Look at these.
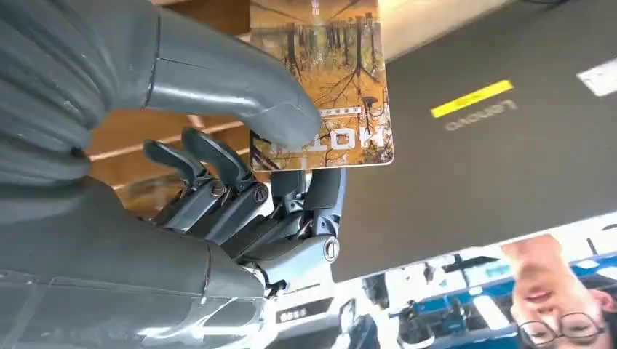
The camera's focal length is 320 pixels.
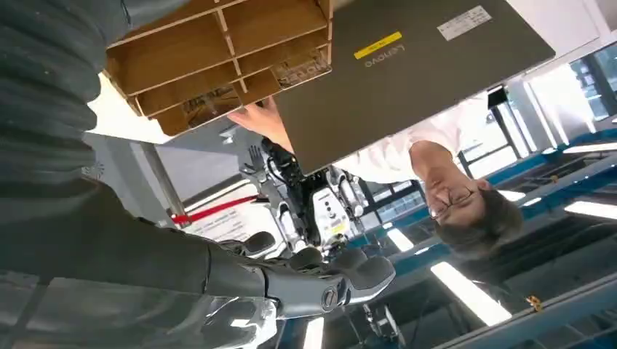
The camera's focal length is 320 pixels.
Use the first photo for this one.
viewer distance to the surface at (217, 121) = 19.1 cm
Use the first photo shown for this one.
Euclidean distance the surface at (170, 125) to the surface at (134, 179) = 4.8 cm
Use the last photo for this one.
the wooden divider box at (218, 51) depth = 28.7 cm
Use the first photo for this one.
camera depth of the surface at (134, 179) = 20.0 cm
